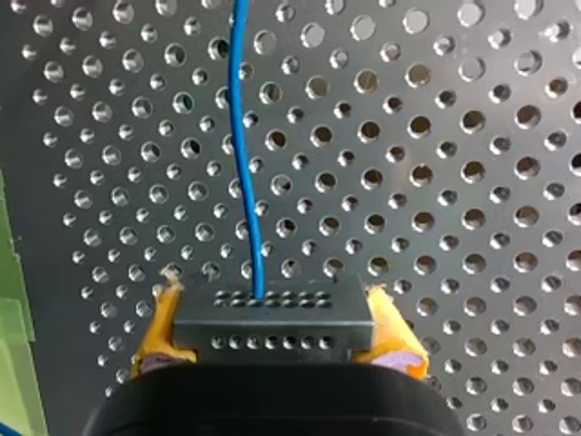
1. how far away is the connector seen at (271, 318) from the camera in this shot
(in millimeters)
108
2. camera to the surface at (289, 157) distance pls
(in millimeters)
240
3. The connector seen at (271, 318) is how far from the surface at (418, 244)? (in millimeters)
146
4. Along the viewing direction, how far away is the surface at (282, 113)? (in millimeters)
235
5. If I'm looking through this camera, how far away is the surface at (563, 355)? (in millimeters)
244
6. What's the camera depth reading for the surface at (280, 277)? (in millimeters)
258
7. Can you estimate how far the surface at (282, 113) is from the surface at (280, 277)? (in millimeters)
76
